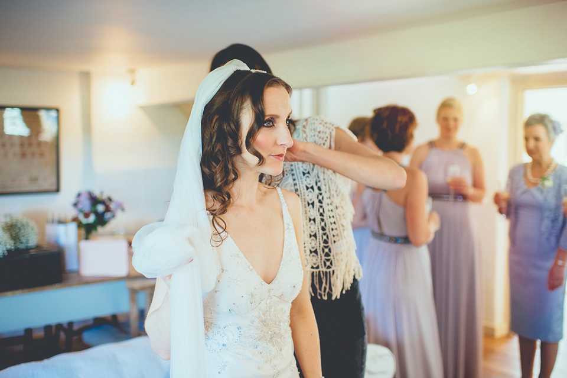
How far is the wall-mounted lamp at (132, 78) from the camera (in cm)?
454.7
